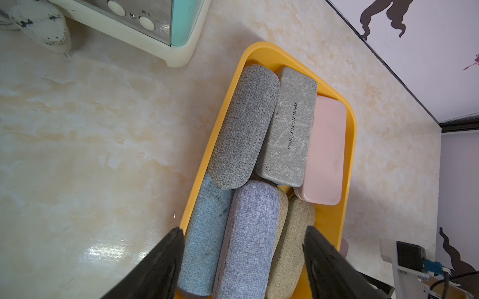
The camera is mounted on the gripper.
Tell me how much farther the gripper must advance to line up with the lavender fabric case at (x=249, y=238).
6.2 centimetres

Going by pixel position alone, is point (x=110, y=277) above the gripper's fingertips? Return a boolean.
false

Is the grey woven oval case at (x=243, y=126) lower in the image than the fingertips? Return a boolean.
false

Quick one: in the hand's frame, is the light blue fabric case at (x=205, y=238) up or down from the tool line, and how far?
10.7 centimetres down

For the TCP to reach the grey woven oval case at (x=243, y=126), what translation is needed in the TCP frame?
0.4 centimetres right, 1.4 centimetres up, 12.8 centimetres forward

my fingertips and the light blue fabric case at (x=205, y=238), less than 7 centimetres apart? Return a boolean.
false

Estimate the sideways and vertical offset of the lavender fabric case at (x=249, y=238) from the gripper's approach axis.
1.0 centimetres right, 8.7 centimetres down

